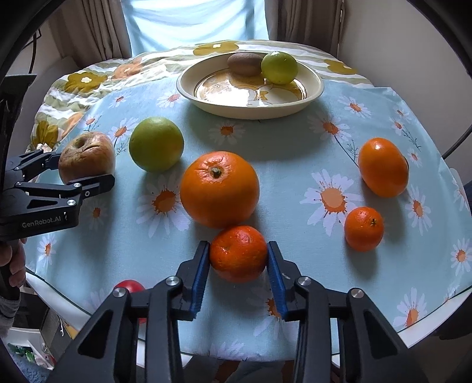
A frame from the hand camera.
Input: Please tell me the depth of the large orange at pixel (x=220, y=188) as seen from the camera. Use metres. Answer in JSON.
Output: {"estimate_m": 0.110}
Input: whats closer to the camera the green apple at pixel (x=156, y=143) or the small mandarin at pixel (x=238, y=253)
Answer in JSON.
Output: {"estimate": "small mandarin"}
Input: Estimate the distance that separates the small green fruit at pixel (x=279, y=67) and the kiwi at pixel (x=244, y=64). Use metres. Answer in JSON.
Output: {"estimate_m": 0.060}
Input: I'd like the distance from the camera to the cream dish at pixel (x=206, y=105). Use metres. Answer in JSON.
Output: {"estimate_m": 0.166}
